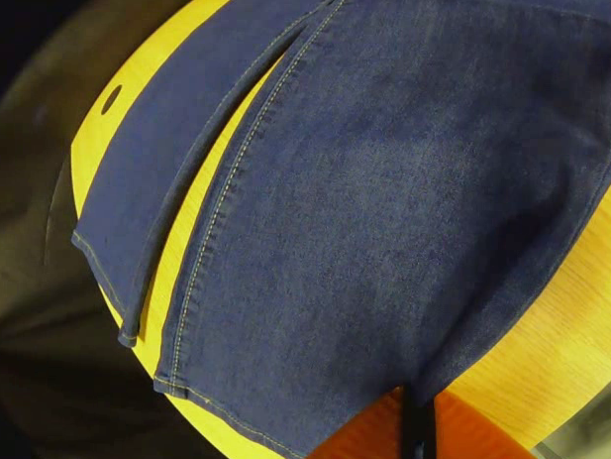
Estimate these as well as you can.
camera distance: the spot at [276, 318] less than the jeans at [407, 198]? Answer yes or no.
No
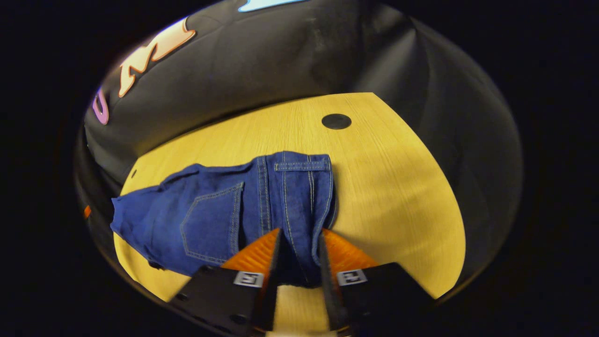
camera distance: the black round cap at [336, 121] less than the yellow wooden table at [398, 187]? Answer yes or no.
No
